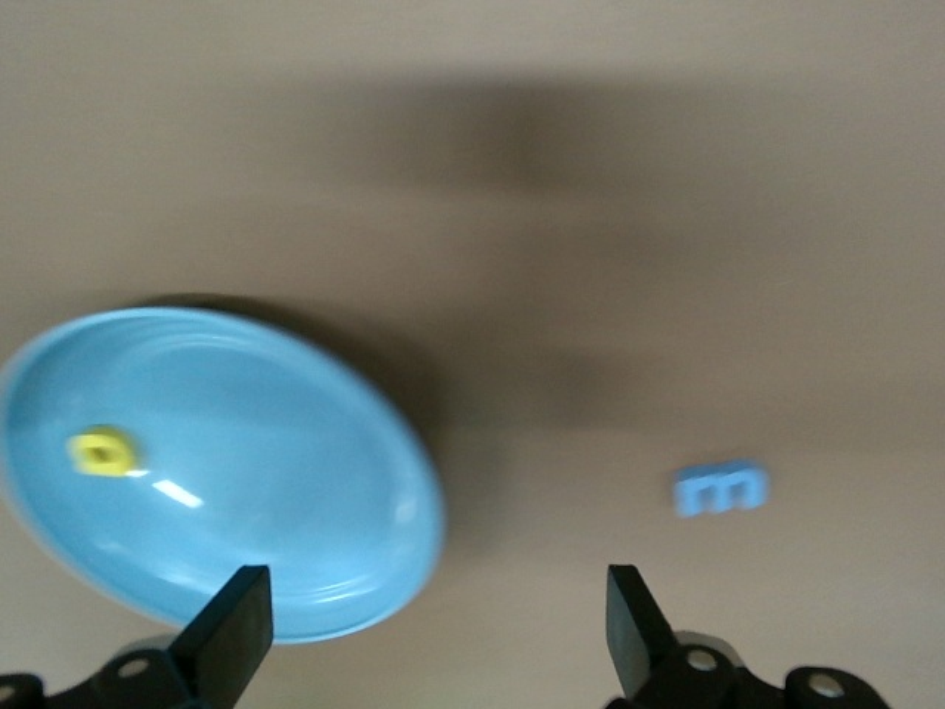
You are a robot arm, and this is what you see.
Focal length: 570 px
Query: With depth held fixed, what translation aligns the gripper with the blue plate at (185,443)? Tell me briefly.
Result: Adjust 13 cm to the left and 1 cm up.
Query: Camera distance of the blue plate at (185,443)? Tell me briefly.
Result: It's roughly 27 cm from the lens.
